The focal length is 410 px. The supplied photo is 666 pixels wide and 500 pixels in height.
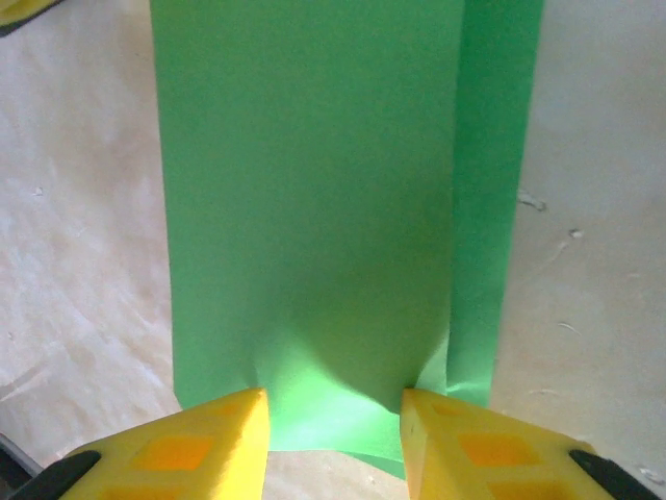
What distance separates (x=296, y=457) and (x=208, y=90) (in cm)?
10.9

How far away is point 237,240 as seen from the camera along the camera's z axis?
114 millimetres

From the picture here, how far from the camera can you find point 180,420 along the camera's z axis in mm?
75

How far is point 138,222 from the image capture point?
0.451 feet

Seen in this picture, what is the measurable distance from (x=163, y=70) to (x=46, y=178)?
0.087 m

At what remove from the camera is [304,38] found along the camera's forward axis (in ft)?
0.293

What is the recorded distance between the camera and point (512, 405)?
85 millimetres

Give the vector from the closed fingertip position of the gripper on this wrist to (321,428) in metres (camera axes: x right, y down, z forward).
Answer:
(-0.004, 0.013, 0.020)

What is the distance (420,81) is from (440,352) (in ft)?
0.185

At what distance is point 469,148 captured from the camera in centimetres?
7.7

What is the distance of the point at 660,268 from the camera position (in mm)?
66

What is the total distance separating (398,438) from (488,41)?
0.291ft

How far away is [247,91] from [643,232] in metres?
0.088

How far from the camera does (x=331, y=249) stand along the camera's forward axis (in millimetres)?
98

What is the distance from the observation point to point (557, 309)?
76 millimetres

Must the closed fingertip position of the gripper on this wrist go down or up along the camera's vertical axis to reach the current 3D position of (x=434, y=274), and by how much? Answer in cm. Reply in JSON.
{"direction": "up", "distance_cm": 3.1}

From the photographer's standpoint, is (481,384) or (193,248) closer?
(481,384)

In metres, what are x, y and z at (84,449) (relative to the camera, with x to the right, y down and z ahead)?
(-0.040, 0.032, 0.066)

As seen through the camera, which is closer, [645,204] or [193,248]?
[645,204]

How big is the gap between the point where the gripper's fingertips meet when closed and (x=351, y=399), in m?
0.013

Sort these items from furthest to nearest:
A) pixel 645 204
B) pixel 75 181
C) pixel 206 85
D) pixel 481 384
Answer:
pixel 75 181 → pixel 206 85 → pixel 481 384 → pixel 645 204

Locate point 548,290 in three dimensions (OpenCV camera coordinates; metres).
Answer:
(0.040, 0.007, 0.076)

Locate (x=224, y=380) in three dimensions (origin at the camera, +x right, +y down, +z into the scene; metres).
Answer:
(-0.035, 0.041, 0.132)

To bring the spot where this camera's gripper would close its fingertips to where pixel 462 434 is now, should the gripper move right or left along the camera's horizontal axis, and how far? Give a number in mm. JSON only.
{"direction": "right", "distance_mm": 22}

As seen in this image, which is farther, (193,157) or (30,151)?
(30,151)

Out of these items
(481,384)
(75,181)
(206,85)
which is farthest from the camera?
(75,181)

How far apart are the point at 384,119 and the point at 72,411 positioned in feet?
0.713
